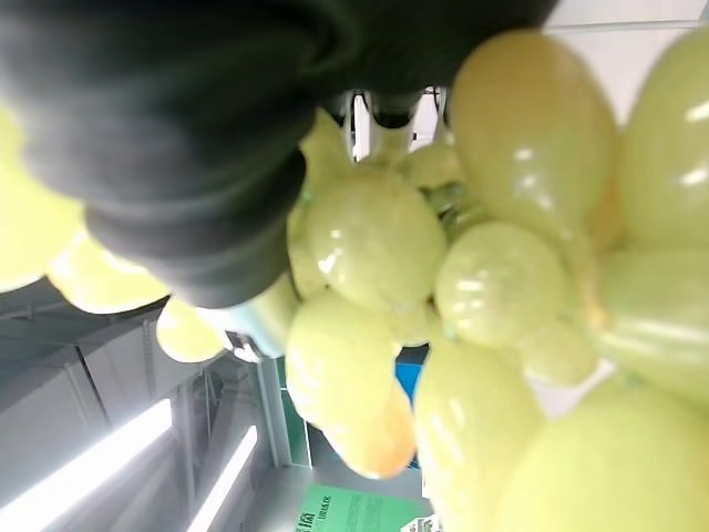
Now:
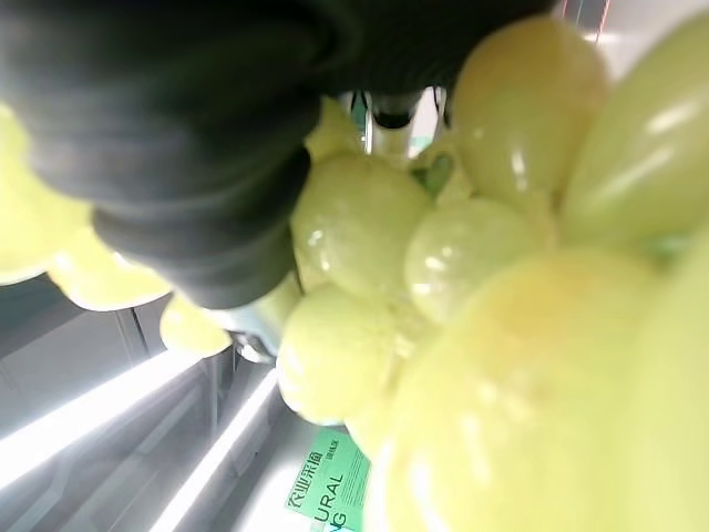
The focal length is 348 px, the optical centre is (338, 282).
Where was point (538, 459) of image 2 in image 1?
out of view
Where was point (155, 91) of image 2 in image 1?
on the gripper
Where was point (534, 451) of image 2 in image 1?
out of view
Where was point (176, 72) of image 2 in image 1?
on the gripper
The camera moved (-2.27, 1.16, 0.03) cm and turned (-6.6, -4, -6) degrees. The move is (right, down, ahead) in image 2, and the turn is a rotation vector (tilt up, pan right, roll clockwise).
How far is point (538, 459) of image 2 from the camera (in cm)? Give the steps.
In image 1: out of view, so can't triangulate
Estimated depth ≈ 5.3 cm
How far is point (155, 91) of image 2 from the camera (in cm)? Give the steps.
In image 1: it moves with the camera, so can't triangulate
Estimated depth ≈ 5.0 cm
